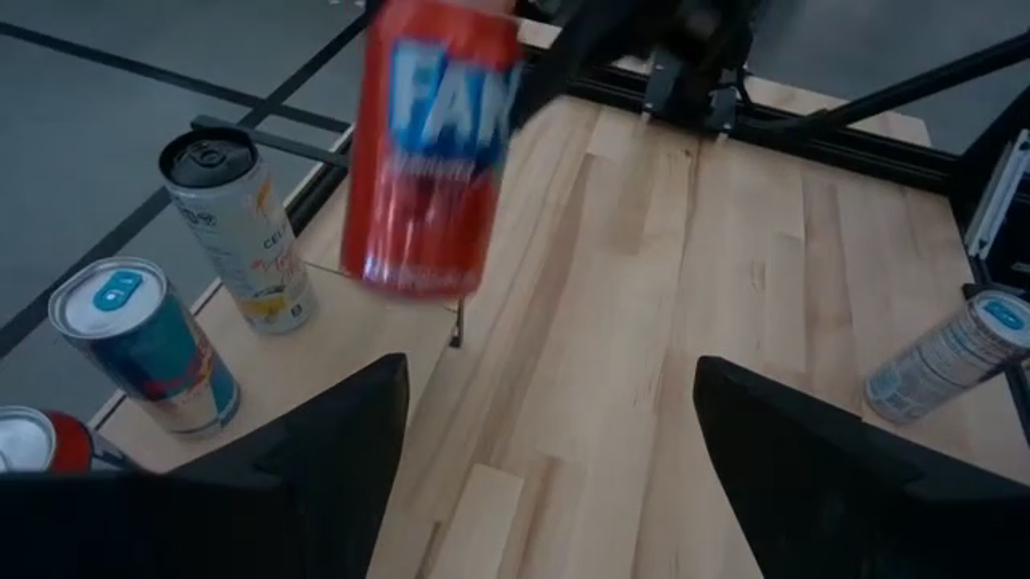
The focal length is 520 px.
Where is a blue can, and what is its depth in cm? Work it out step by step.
Position in the image: (119, 314)
Endpoints: (116, 381), (187, 311)
Size in pixels = √((187 - 116)² + (381 - 311)²) = 100 px
True size ≈ 5.2 cm
Depth = focal length × true size / size in pixels = 520 × 5.2 / 100 = 27.0 cm
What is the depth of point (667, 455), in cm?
43.3
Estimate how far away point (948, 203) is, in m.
0.681
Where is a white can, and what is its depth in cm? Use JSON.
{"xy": [216, 171], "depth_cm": 30.1}
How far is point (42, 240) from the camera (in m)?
1.530
